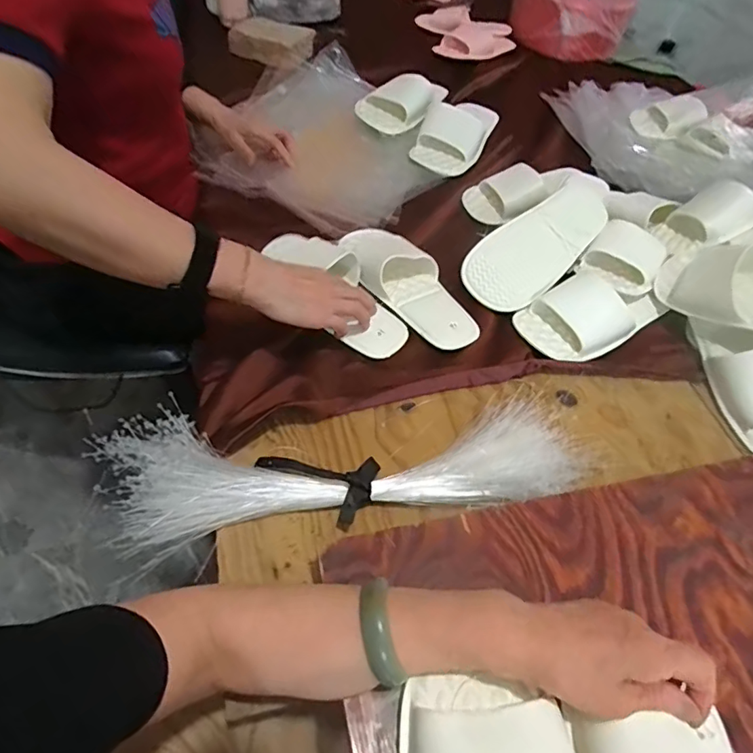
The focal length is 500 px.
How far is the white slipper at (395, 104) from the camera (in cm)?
93.0
